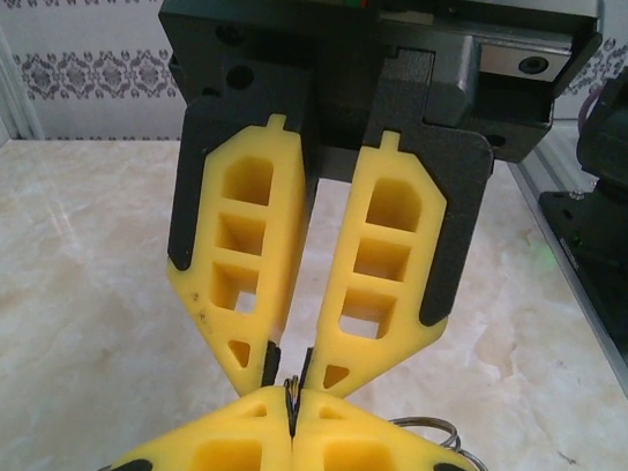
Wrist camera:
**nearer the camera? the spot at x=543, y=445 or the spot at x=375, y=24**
the spot at x=375, y=24

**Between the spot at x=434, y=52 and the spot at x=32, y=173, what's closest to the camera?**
the spot at x=434, y=52

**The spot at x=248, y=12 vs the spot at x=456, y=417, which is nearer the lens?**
the spot at x=248, y=12

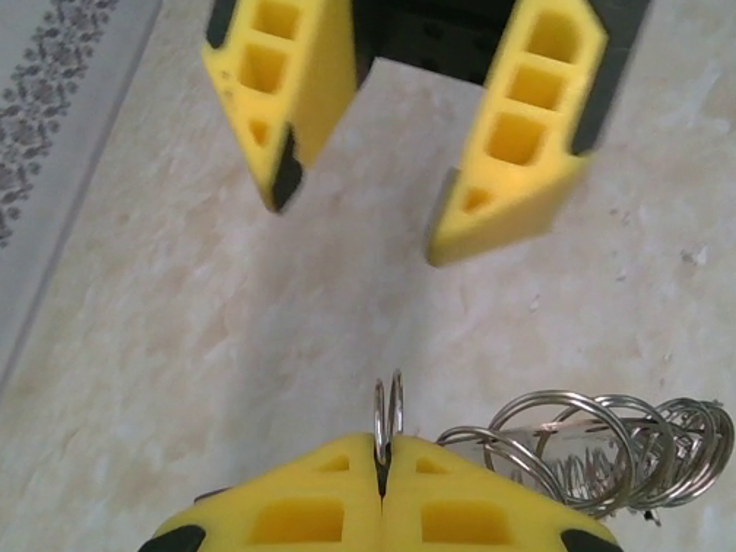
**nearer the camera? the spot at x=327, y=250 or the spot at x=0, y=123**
the spot at x=327, y=250

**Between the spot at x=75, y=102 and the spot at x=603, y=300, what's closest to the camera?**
the spot at x=603, y=300

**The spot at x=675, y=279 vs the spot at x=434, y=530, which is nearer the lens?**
the spot at x=434, y=530

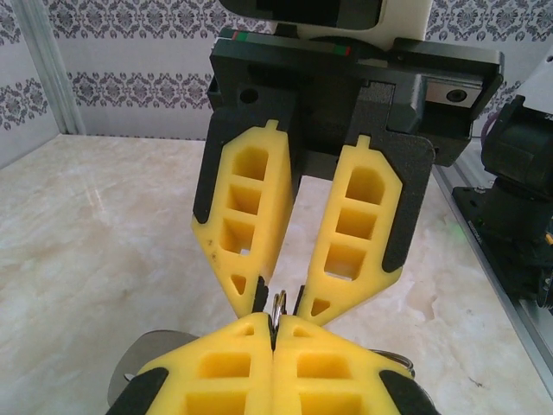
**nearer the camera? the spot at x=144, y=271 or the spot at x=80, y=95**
the spot at x=144, y=271

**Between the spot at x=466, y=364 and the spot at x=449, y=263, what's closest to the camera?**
the spot at x=466, y=364

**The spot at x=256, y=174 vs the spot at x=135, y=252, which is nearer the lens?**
the spot at x=256, y=174

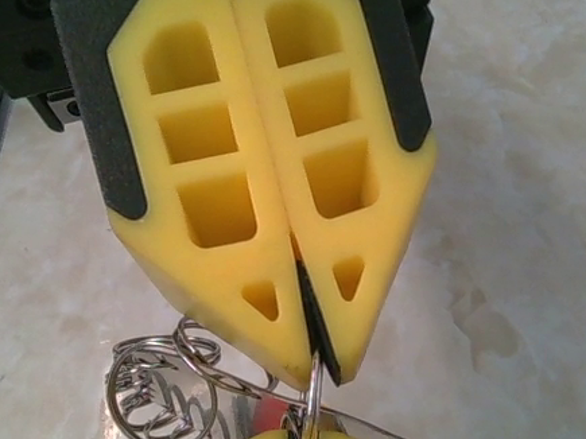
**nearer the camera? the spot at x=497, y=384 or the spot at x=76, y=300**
the spot at x=497, y=384

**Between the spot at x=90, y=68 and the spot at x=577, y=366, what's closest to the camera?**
the spot at x=90, y=68

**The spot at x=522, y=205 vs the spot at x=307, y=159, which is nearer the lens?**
the spot at x=307, y=159

